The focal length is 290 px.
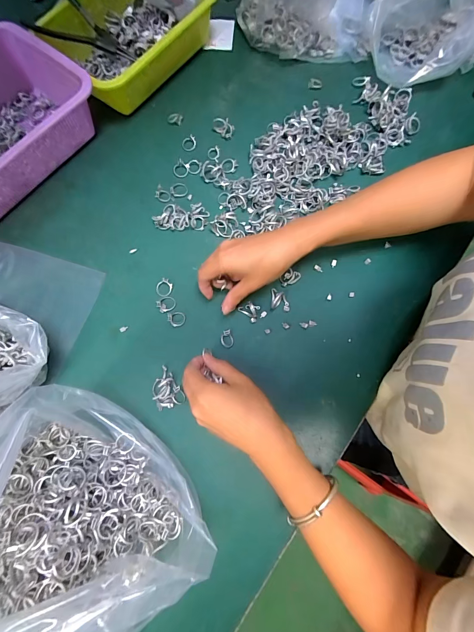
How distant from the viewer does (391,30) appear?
0.497m

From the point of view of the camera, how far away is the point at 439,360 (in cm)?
21.6

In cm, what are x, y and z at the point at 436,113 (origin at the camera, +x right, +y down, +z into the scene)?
(30.9, -31.3, 45.1)

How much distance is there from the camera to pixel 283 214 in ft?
1.356

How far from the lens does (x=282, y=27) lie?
0.505 m

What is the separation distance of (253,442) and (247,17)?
68.3 centimetres

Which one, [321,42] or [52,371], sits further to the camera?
[321,42]

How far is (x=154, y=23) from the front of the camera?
0.516 meters

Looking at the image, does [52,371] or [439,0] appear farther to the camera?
[439,0]

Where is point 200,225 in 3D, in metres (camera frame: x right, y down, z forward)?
(-0.053, -0.130, 0.420)

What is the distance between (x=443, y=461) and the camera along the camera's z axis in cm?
20.6

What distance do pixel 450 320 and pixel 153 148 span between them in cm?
46.7

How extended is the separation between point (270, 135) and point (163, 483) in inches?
18.55

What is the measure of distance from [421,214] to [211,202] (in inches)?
10.59

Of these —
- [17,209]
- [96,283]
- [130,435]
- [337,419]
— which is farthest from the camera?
[17,209]

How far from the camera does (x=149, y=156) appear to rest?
1.507 ft

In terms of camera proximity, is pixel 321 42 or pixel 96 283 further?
pixel 321 42

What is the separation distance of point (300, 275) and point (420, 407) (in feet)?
0.695

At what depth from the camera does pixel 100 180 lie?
0.458 m

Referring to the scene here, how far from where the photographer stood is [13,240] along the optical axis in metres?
0.429

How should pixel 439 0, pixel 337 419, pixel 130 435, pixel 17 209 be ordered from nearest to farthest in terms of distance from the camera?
1. pixel 130 435
2. pixel 337 419
3. pixel 17 209
4. pixel 439 0

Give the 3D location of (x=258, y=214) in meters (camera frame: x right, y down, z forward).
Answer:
(0.031, -0.144, 0.413)

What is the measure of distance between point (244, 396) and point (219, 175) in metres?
0.333
